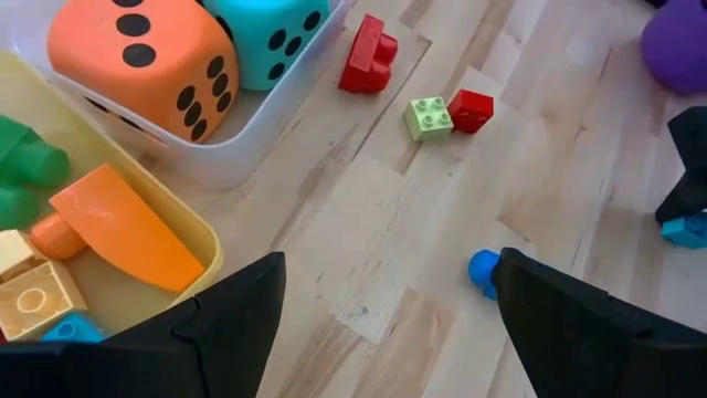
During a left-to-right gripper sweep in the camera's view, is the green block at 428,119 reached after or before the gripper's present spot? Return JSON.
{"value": "after"}

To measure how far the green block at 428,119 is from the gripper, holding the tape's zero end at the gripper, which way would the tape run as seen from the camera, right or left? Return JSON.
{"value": "right"}

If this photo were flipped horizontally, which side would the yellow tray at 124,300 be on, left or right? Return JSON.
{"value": "right"}

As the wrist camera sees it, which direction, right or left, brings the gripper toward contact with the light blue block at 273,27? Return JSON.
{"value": "left"}

